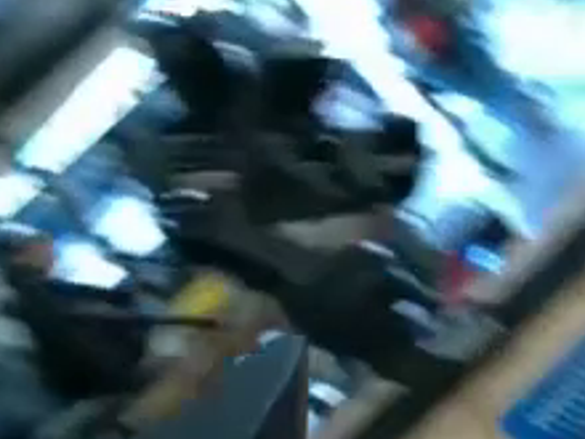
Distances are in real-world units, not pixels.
How far would I have to move to get from the spot at [519, 137] to the spot at [509, 30] in a straight line? Roughly is fine. Answer in a sentence. Answer: The distance is about 0.5 m.
Estimate the camera's range to the spot at [519, 137]. Roughly is fine. Answer in a sentence. Answer: I'd say 4.1 m.
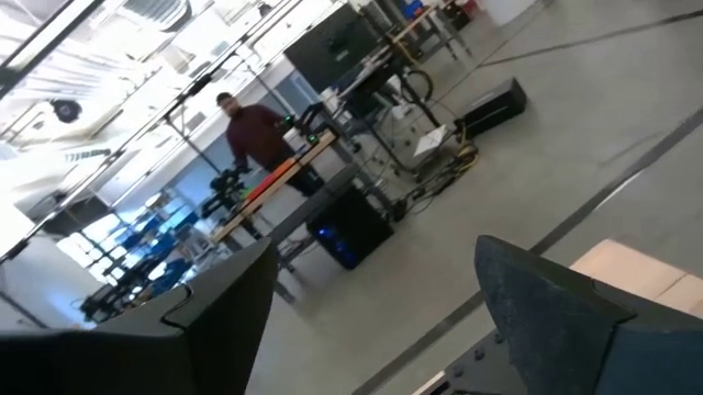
How far would I have to move to get from the spot at [40, 37] to the spot at [354, 312] in a straight line? Roughly is fine. Answer in a sentence. Answer: The distance is about 3.3 m.
Estimate the camera's range to the spot at [40, 37]. Roughly is fine. Answer in a sentence. Answer: I'd say 2.9 m.
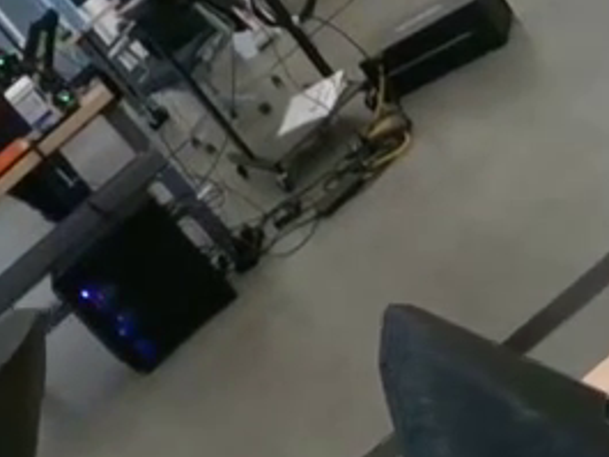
How far would I have to move to get from the spot at [230, 324] to the spot at [134, 53] in a straight line? Roughly is fine. Answer in a sentence. Answer: The distance is about 1.3 m.
Estimate the camera's range to the spot at [456, 308]. Roughly is fine. Answer in a sentence. Answer: I'd say 2.1 m.
